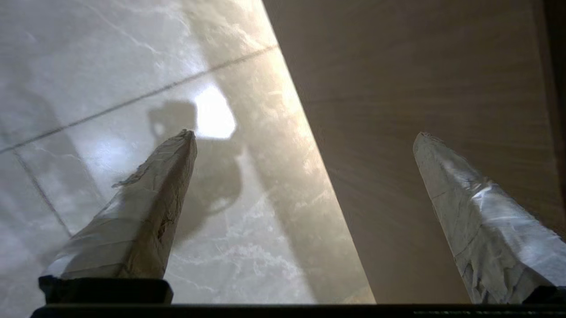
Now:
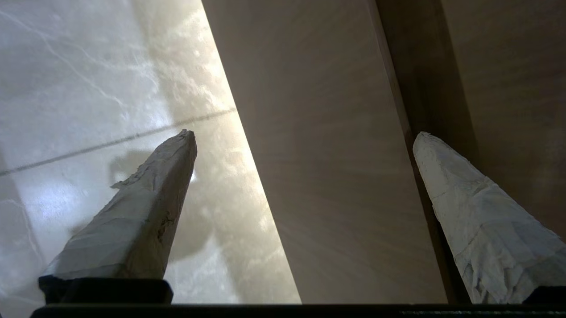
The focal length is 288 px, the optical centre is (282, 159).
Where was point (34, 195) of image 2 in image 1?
[88, 149]
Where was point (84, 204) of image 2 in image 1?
[134, 156]
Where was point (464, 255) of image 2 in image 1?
on the gripper
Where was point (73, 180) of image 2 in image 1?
[121, 133]
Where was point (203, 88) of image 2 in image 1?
[235, 27]
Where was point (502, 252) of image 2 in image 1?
on the gripper
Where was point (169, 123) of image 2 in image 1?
[204, 68]
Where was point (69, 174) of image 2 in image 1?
[116, 127]
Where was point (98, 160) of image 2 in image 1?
[140, 112]
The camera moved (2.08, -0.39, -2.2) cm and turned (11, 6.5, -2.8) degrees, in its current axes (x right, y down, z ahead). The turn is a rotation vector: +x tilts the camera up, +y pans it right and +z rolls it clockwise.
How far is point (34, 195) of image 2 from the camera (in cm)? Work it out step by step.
Same point in image 1: (88, 149)
Lens distortion: small
Corrected for the turn = (88, 149) rotated by (-11, -6.5, 2.8) degrees = (34, 195)
Shift in x = 34 - 34 = 0 px, too small to triangulate
Estimated depth ~ 46.3 cm
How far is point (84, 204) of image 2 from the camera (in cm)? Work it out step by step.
Same point in image 1: (134, 156)
Lens distortion: small
Corrected for the turn = (134, 156) rotated by (-11, -6.5, 2.8) degrees = (86, 205)
Shift in x = 86 - 84 = 2 px, too small to triangulate
Estimated depth ~ 48.8 cm
